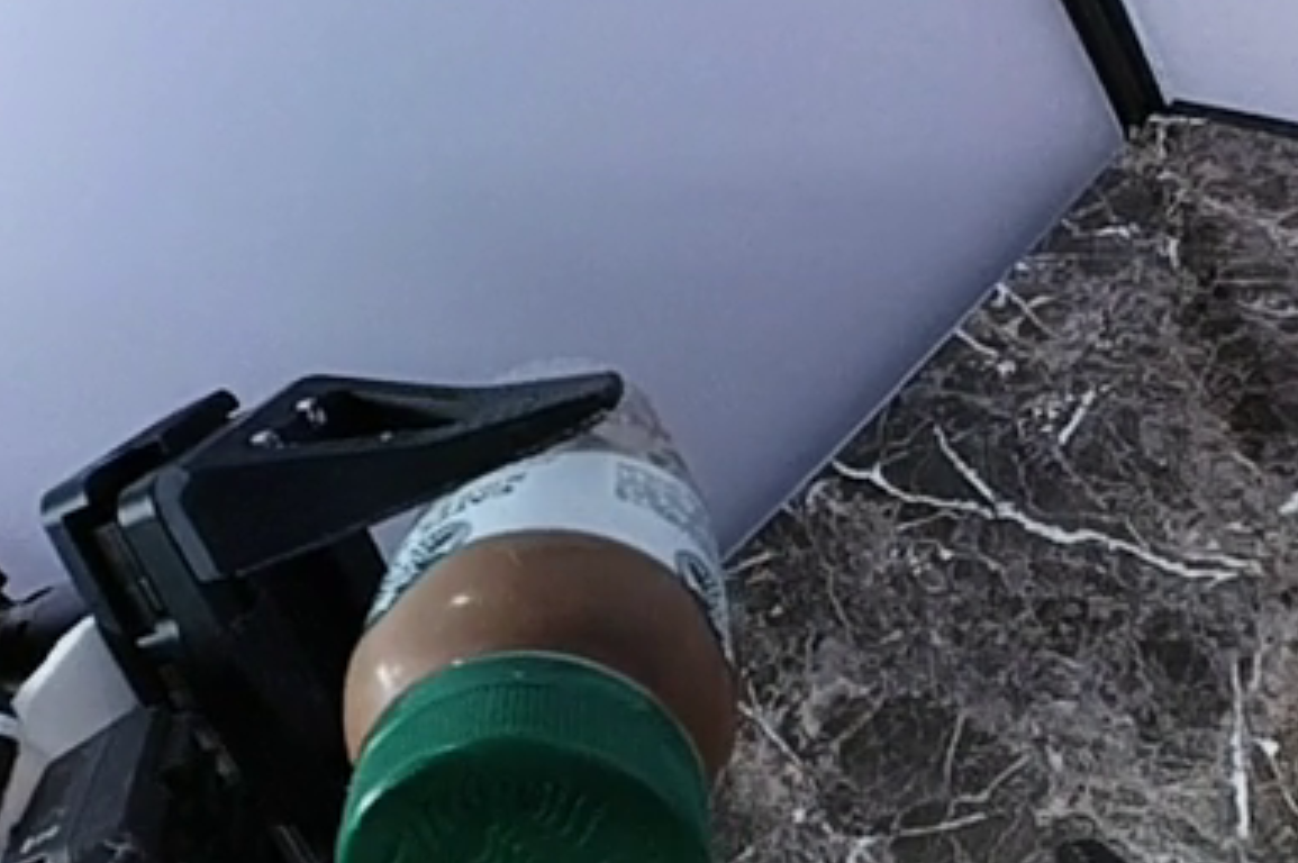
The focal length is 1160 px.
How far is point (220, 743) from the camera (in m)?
0.193
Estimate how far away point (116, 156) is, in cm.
55.5
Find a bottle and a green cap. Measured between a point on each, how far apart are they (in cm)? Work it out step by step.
Bottle: pixel (537, 679), depth: about 11.9 cm
Green cap: pixel (531, 824), depth: about 10.9 cm
Gap in the image plane: about 1.3 cm
Depth gap = 11.9 - 10.9 = 1.0 cm
Distance = sqrt(gap in the image plane^2 + depth gap^2) = sqrt(1.3^2 + 1.0^2) = 1.6 cm
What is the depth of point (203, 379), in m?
0.600
